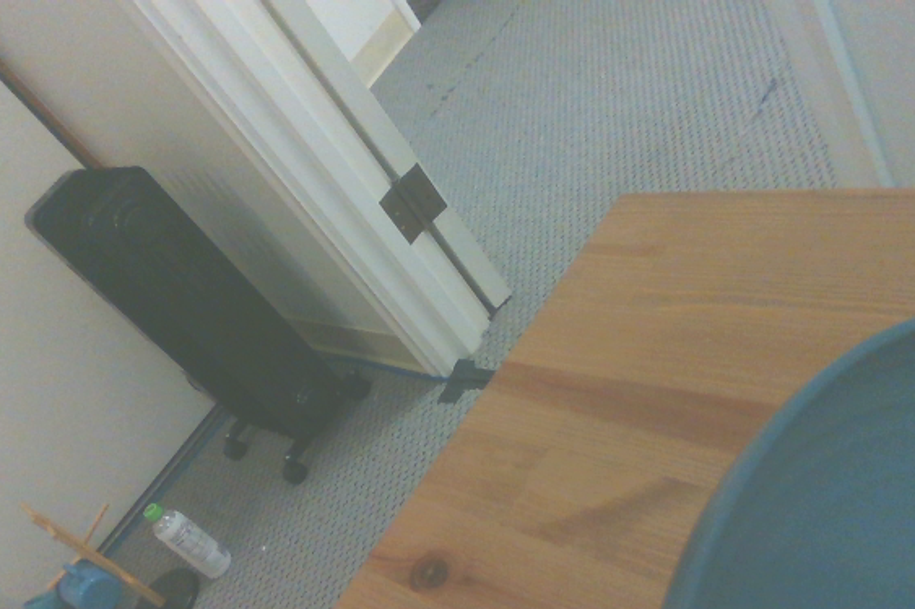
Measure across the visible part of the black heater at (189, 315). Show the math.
Actual span ≈ 66.4 cm
Edge pixels: (54, 187), (314, 434)
Span in the image = √((314 − 54)² + (434 − 187)²) = 359 px
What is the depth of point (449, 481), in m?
0.516
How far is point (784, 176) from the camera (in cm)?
178.3
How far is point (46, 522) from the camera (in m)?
1.798
